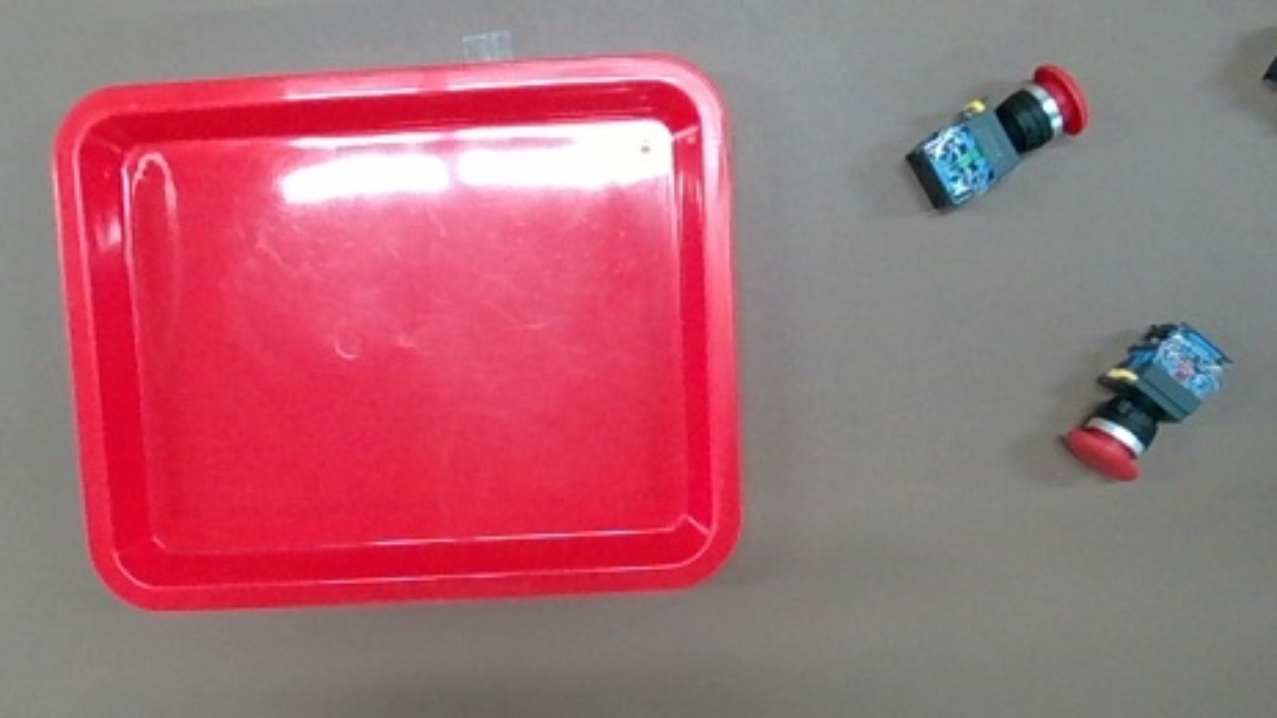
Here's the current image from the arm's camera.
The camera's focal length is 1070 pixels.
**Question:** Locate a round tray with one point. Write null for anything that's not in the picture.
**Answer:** null

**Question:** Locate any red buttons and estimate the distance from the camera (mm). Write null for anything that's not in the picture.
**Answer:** column 997, row 138, 511 millimeters

